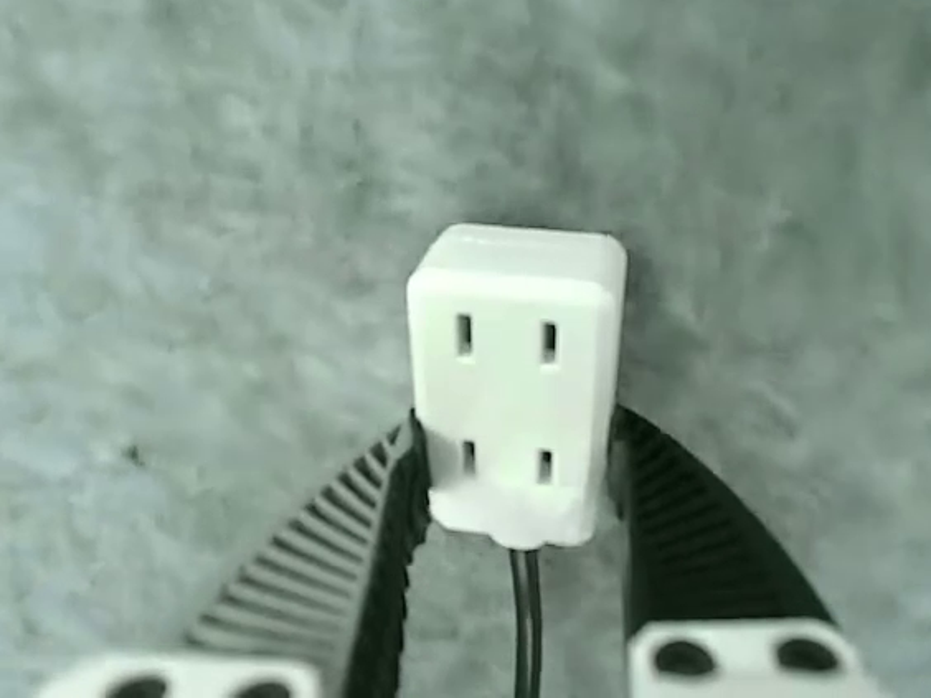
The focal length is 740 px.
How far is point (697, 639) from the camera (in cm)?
7.5
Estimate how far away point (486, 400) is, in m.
0.109
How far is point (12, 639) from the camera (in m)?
0.154
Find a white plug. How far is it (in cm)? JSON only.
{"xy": [515, 309], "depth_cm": 10.0}
